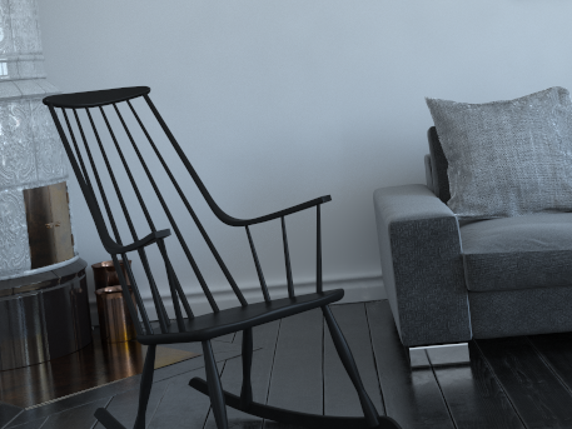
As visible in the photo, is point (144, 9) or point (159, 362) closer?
point (159, 362)

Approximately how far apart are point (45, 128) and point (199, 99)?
2.43 feet

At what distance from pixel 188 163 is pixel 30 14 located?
54.1 inches

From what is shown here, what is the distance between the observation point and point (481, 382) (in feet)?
11.4

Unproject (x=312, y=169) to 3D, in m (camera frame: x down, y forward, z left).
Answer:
(-0.20, 4.75, -0.11)

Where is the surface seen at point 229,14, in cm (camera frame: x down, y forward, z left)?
(-86, 468, 24)

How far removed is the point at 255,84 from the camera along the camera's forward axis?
471 cm

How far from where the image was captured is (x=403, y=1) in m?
4.65

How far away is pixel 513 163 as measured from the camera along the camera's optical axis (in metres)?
4.01

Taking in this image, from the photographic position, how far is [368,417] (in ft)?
9.87

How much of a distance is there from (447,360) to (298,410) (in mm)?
585

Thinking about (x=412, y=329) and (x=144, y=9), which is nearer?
(x=412, y=329)

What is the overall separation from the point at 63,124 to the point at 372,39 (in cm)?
135

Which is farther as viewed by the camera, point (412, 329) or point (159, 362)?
point (159, 362)

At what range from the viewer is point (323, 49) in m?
4.69

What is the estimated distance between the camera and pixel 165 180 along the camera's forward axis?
4778mm

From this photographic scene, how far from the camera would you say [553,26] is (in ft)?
15.2

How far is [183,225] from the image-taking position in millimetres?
4799

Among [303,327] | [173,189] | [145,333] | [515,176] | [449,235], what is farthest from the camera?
[173,189]

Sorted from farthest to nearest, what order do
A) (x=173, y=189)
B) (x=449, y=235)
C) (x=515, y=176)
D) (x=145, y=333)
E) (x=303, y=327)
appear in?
1. (x=173, y=189)
2. (x=303, y=327)
3. (x=515, y=176)
4. (x=449, y=235)
5. (x=145, y=333)

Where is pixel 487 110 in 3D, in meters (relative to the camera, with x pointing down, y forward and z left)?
(-0.39, 4.14, -0.74)

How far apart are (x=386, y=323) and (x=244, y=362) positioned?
121cm

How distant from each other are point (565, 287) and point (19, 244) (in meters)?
1.99
